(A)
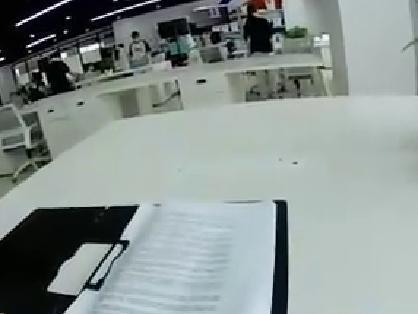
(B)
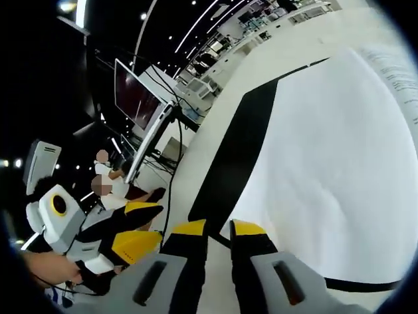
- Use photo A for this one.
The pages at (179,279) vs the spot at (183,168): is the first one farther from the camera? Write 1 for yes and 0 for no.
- 0
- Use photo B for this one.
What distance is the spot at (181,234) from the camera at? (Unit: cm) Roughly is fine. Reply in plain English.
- It's about 8 centimeters away.
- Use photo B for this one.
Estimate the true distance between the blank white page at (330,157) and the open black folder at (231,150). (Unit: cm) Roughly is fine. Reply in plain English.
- 16 centimeters or so.
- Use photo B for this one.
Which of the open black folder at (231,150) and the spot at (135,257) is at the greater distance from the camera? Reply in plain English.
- The open black folder at (231,150) is further away.
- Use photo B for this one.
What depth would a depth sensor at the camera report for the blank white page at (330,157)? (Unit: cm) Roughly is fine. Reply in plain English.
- It's about 9 centimeters away.
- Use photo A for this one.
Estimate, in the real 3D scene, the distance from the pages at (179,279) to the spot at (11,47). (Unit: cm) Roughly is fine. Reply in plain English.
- About 623 centimeters apart.
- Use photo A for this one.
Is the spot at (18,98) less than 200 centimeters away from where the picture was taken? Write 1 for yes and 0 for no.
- 0
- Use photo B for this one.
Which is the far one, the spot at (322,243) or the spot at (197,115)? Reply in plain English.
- The spot at (197,115), I'd say.
